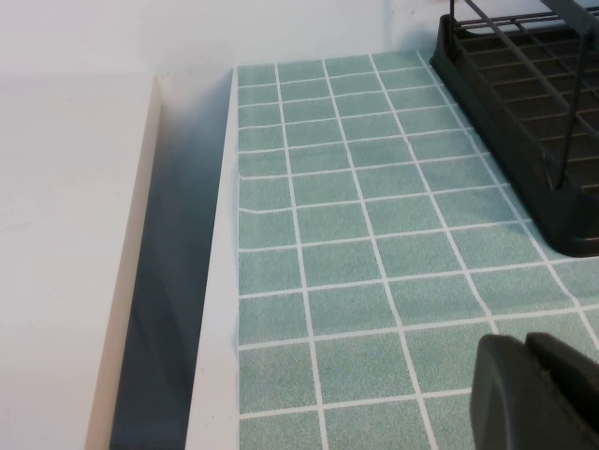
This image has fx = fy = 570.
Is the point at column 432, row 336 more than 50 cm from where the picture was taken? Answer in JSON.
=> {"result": false}
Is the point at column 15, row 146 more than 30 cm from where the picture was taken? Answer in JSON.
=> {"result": true}
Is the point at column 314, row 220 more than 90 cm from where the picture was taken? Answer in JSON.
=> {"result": false}
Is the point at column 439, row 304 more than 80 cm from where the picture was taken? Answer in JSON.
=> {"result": false}
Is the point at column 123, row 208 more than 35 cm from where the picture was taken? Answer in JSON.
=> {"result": true}
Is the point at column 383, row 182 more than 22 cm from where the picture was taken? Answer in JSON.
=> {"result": true}
